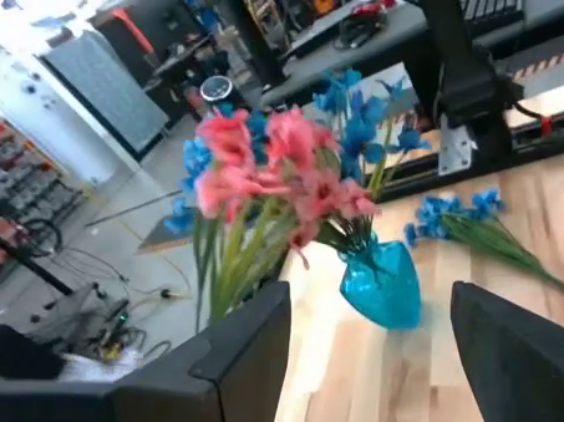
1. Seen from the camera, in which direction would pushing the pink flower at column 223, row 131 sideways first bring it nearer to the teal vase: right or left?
Right.
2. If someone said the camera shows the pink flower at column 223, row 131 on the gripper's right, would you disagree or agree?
Disagree.
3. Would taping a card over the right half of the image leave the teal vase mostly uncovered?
No.
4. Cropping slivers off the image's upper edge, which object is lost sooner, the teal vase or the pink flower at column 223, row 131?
The pink flower.
